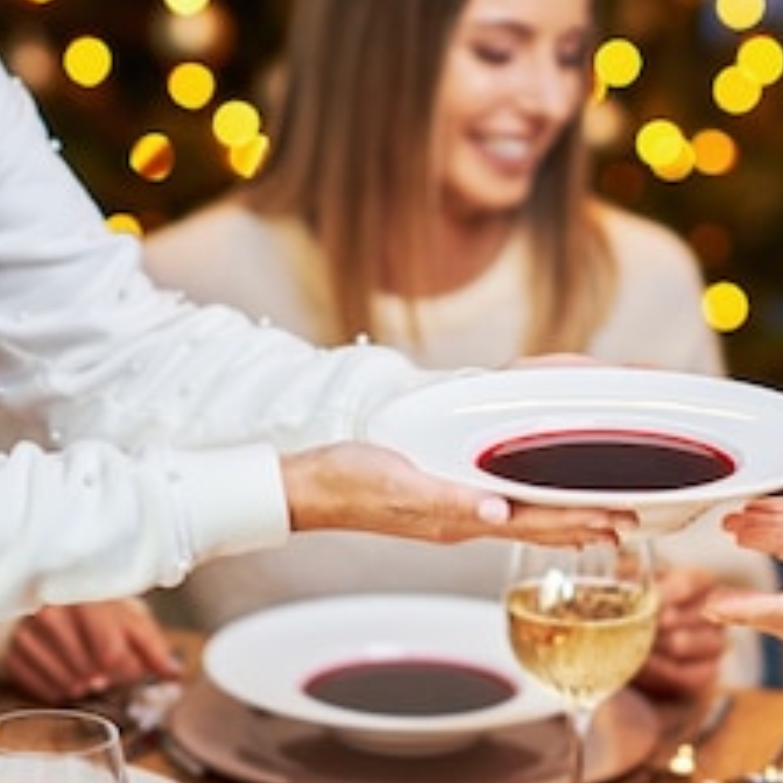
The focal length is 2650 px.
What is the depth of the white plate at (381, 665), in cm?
225.4
